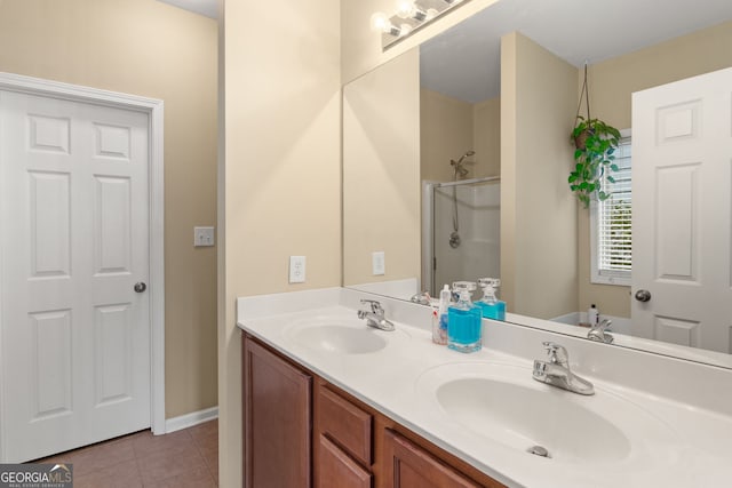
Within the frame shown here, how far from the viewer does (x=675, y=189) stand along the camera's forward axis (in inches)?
33.2

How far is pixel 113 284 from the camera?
211cm

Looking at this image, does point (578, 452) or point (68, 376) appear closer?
point (578, 452)

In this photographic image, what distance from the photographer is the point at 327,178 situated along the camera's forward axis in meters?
1.77

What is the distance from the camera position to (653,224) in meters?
0.88

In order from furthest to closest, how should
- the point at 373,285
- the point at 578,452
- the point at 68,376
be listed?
1. the point at 68,376
2. the point at 373,285
3. the point at 578,452

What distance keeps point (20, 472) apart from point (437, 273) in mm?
2231

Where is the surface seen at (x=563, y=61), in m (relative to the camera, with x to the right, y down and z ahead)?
(0.56, -0.52, 1.04)

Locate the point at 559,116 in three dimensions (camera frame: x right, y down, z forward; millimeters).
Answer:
(548, -362, 1043)

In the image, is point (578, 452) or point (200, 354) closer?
point (578, 452)

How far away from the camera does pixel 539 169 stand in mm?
1100

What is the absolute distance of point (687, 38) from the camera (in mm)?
831

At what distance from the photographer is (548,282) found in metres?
1.07

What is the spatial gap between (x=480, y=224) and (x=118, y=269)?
2.03m

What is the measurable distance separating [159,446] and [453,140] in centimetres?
225

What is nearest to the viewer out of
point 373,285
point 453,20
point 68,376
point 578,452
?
point 578,452

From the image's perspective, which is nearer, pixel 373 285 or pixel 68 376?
pixel 373 285

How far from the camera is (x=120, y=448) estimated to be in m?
2.05

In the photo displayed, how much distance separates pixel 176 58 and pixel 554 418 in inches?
101

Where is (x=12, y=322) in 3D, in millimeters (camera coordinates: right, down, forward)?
(-1776, 396, 1853)

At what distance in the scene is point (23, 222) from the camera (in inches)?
73.5

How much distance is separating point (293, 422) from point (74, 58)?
2.13m

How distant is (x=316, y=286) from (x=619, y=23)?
4.63 feet
